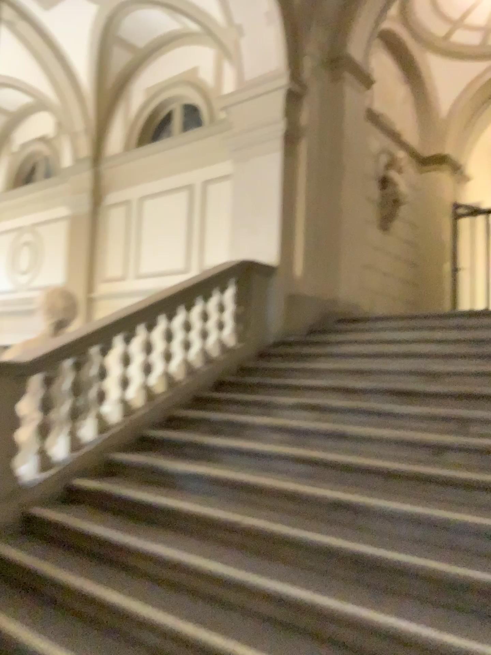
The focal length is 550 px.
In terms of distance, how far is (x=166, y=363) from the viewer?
195 inches

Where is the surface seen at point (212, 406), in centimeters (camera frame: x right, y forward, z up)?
(-30, 476, -70)

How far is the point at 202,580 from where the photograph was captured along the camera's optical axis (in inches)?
105

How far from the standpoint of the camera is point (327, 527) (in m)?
2.86

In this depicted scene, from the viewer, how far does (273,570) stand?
2.57m

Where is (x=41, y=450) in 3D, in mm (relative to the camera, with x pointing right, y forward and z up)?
(-1444, 3885, -875)

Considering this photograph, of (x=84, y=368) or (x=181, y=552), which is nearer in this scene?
(x=181, y=552)

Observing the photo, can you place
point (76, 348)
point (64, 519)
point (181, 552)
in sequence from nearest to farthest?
point (181, 552)
point (64, 519)
point (76, 348)

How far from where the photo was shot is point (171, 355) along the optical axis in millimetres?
4988

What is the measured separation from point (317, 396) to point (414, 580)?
2085 mm

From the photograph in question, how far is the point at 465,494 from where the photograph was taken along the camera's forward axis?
9.26 ft

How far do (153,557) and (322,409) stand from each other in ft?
6.01

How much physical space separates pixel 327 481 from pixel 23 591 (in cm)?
180

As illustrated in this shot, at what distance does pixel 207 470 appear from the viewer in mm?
3570

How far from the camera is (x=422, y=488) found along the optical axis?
9.70 feet

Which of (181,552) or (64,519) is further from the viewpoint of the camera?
(64,519)

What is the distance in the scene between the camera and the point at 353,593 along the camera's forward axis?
236 centimetres

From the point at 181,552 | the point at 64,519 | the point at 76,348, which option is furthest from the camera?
the point at 76,348

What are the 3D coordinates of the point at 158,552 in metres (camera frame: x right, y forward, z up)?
(-0.46, 2.88, -1.18)

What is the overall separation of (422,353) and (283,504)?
2282 millimetres

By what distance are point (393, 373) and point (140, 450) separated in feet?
6.87

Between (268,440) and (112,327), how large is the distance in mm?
1575
